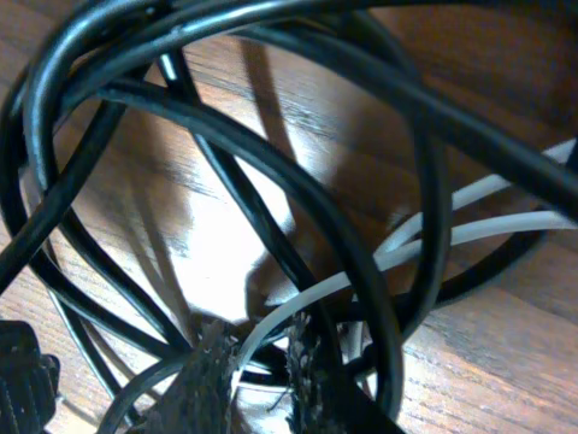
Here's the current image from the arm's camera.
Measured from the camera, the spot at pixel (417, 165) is 77 millimeters away.
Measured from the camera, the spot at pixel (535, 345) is 88 millimeters away.
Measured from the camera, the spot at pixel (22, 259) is 70 millimeters away.
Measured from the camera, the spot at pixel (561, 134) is 71 millimeters away.
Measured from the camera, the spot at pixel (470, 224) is 80 millimeters away.
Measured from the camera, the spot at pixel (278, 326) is 98 millimeters away.
